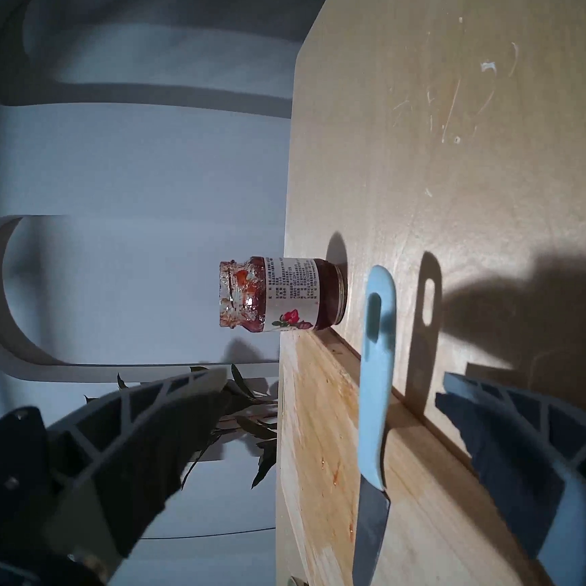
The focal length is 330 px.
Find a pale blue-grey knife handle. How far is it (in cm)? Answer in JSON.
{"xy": [379, 332], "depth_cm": 13.6}
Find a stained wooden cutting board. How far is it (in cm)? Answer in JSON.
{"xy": [450, 557], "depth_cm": 9.7}
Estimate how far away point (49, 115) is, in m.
1.20
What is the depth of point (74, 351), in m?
1.59
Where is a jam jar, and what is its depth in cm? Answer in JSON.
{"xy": [267, 294], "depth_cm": 22.7}
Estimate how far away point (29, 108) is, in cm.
115.8
